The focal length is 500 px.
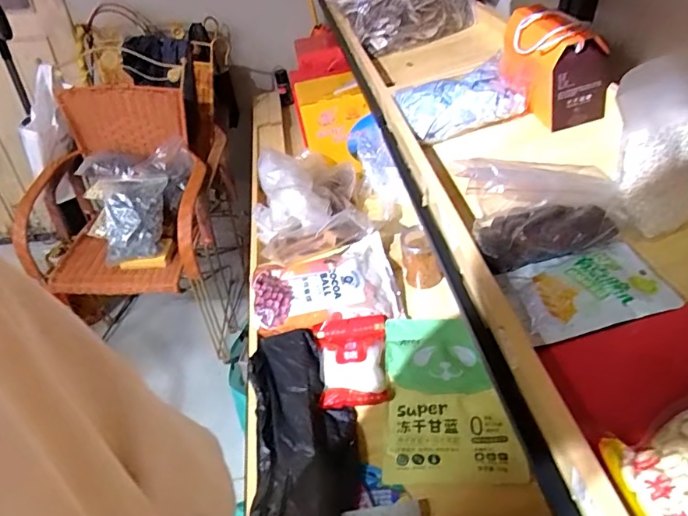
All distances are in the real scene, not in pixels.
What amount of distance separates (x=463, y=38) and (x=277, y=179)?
55.1 cm

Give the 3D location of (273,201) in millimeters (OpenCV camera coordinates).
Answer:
(-170, -137, 1200)

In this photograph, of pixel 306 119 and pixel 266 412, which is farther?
pixel 306 119

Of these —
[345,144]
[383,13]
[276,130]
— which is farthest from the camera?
[276,130]

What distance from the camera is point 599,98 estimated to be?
2.440ft

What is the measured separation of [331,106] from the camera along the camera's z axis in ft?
4.448

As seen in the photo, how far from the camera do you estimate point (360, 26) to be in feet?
3.783

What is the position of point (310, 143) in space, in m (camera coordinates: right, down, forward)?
(-0.095, -0.328, 1.418)

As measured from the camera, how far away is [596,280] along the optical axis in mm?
505

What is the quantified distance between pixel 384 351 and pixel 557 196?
53.5 centimetres

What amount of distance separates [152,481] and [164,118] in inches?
57.62

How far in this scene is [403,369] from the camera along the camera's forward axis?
94.7cm

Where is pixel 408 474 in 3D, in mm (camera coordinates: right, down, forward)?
(104, 344, 796)

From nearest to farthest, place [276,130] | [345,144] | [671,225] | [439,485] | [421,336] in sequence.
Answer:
[671,225]
[439,485]
[421,336]
[345,144]
[276,130]

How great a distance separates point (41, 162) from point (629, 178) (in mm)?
1681

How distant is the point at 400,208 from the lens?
133.7 cm

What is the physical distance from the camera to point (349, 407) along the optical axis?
898 mm

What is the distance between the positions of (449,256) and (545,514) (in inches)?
15.80

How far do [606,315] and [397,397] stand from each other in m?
0.493

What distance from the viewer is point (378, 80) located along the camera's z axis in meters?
0.998

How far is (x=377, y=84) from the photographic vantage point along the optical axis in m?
0.992

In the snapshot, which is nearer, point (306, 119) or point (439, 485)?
point (439, 485)

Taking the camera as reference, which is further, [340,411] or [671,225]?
[340,411]
